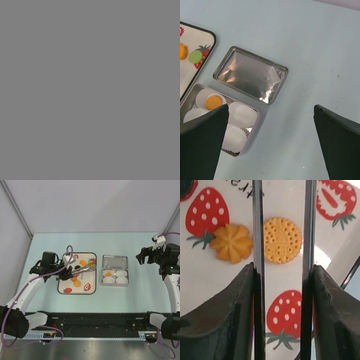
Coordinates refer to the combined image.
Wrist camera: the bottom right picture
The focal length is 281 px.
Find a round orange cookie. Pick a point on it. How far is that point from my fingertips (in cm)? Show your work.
Where the fingertips would meet: at (284, 272), depth ≈ 14.9 cm
Round orange cookie: at (282, 239), depth ≈ 28.9 cm
Ahead = object depth − fingertip depth = 28.9 − 14.9 = 14.0 cm
Right of the fingertips ≈ -0.3 cm
Down from the fingertips ≈ -1.7 cm
Total distance = √(ahead² + right² + down²) = √(14.0² + (-0.3)² + (-1.7)²) = 14.1 cm
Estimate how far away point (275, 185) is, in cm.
30.0
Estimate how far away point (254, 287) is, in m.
0.123
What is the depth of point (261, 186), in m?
0.299
